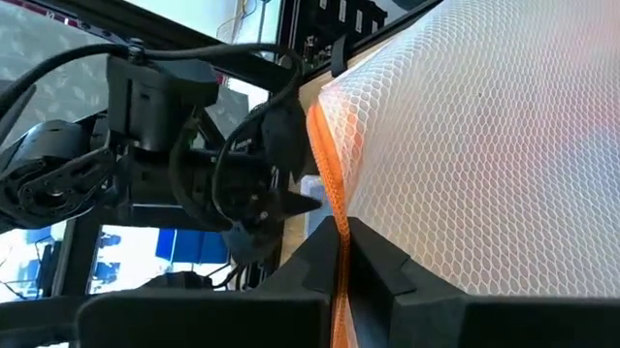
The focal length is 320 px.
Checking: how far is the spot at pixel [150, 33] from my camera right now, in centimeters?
About 39.0 centimeters
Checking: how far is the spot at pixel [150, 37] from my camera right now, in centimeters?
About 39.0 centimeters
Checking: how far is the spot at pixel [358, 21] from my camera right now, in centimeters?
About 59.1 centimeters
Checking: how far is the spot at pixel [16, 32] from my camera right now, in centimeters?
About 139.5 centimeters
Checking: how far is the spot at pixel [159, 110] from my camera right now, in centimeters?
About 24.5 centimeters
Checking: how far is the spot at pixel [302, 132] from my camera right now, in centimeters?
About 28.6 centimeters
